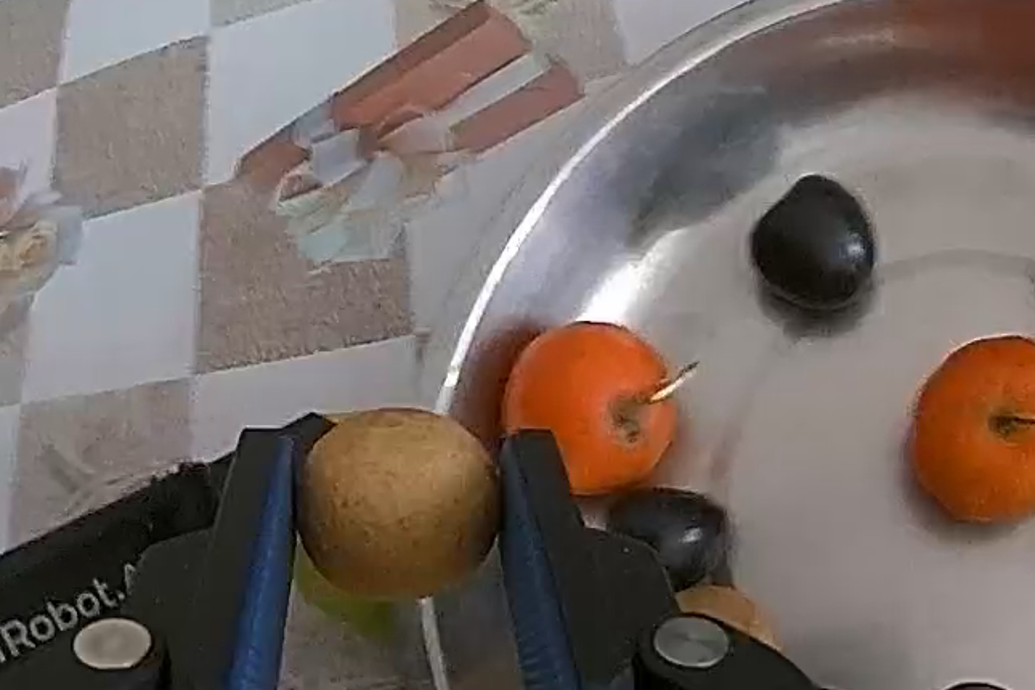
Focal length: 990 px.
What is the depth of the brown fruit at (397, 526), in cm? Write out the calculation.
Physical span: about 2.4 cm
Opposite edges: (397, 408), (397, 604)
Apparent span = 604 - 408 = 196 px
Distance from the camera = focal length * physical span / apparent span = 990 * 2.4 / 196 = 12.1 cm
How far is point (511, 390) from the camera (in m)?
0.201
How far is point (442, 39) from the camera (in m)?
0.287
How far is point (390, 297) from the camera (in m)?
0.255
